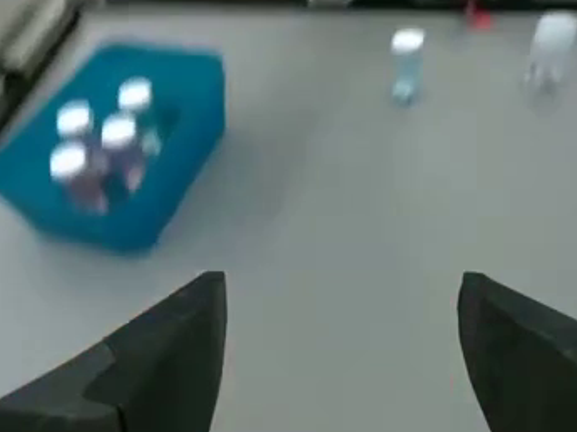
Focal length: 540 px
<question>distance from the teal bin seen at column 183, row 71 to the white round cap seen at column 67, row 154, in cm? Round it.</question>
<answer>The distance is about 13 cm.</answer>
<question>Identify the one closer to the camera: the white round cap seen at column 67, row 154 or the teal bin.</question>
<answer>The closer one is the white round cap.</answer>
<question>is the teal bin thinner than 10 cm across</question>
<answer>No</answer>
